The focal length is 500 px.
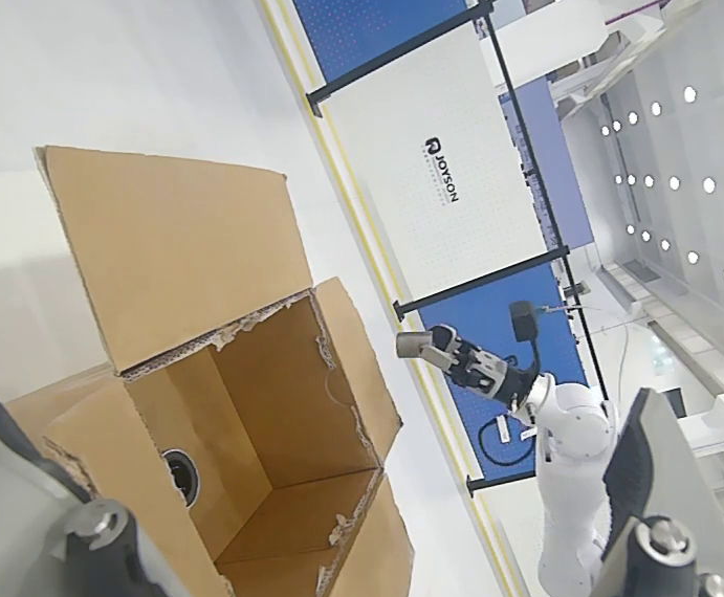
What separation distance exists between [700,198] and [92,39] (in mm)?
7658

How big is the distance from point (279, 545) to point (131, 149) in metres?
1.46

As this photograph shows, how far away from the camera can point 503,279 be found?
3170 millimetres

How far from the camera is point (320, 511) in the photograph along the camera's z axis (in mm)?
521

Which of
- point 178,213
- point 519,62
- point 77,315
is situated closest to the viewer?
point 178,213

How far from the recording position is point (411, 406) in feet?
10.38

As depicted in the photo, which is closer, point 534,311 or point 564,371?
point 534,311

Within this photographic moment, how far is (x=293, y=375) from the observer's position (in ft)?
1.91

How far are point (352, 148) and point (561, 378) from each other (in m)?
1.97

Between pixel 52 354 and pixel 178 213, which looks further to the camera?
pixel 52 354

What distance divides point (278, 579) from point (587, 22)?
6.43m

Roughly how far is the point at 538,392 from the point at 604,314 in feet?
23.01

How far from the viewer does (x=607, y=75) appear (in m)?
7.14

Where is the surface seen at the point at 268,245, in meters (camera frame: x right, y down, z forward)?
(-0.084, -0.047, 0.471)

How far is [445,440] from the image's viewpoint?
3.52 m

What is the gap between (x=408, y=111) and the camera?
120.94 inches

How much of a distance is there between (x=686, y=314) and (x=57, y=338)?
8.24m

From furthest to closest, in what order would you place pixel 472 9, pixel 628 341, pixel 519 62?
pixel 628 341 → pixel 519 62 → pixel 472 9

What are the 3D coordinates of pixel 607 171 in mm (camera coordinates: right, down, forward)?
(3616, -1887, 7466)

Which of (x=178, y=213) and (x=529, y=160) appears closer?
(x=178, y=213)

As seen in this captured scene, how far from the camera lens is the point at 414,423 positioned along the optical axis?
312.1 centimetres

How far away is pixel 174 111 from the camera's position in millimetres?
1903

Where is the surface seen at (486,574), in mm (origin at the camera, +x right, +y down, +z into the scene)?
(898, 1986, 3331)
